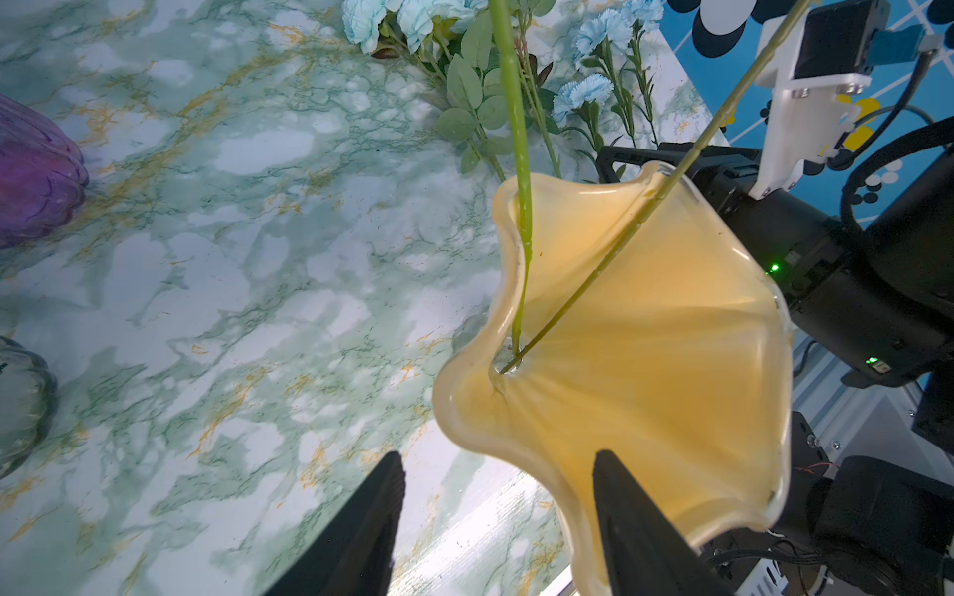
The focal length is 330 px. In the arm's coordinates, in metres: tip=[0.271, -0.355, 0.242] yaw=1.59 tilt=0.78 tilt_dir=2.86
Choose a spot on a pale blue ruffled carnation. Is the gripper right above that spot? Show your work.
Pale blue ruffled carnation: pixel (594, 90)
Where the gripper would land: (423, 405)
Gap right in the image ≈ 0.165 m
Gap up in the image ≈ 0.312 m
Image right, in the arm's axes = (cos(yaw), sin(yaw)) = (cos(1.59), sin(1.59)) = (-0.019, 1.000)
Image up, in the arm's axes = (-sin(yaw), cos(yaw)) = (-1.000, -0.019)
Move = gap right * image right + gap up * image up = 0.165 * (-0.019, 1.000) + 0.312 * (-1.000, -0.019) = (-0.315, 0.159) m
New position = tip + move = (0.271, -0.355) + (-0.315, 0.159) = (-0.044, -0.196) m
Length of the move = sqrt((-0.315)^2 + 0.159^2) = 0.353 m
Lined up (within 0.02 m)? 0.353 >= 0.02, so no
